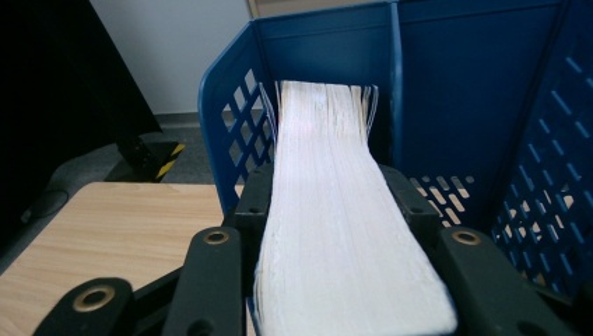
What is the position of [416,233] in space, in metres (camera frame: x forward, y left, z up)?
(0.079, -0.032, -0.017)

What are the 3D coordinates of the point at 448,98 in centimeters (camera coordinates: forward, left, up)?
(19.5, -9.8, 4.5)

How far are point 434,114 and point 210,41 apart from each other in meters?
1.41

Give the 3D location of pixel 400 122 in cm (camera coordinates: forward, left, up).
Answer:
(11.5, -4.0, 1.7)

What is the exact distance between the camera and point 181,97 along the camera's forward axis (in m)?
1.65

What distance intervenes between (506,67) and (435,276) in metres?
0.16

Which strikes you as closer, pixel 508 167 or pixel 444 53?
pixel 444 53

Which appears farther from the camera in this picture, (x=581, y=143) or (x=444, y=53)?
(x=444, y=53)

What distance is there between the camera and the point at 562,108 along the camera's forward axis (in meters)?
0.15

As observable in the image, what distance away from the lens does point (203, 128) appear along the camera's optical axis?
0.14 meters

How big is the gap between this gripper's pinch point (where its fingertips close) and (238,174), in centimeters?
7.0

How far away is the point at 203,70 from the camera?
4.977 feet

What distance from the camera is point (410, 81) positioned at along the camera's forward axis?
0.19 meters

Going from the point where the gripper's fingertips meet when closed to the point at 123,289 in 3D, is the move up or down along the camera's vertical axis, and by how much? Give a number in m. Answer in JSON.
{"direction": "down", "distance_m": 0.017}

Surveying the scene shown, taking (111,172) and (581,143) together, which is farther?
(111,172)

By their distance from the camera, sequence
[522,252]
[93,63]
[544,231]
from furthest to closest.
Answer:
[93,63], [522,252], [544,231]

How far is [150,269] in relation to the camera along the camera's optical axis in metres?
0.40

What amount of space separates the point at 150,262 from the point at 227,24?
120.8 cm

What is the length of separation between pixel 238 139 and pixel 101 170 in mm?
1756

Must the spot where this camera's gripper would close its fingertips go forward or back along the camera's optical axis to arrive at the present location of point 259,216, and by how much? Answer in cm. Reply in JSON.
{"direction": "back", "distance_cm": 3.2}

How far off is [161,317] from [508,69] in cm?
20.8

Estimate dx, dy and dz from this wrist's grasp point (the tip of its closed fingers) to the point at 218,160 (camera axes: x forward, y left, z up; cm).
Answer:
(3.7, 4.7, 1.0)

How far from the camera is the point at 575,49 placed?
0.464ft

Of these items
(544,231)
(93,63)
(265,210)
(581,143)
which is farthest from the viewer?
(93,63)

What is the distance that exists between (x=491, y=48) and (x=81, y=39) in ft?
4.82

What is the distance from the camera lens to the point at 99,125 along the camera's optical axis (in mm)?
1425

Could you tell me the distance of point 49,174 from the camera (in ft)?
4.76
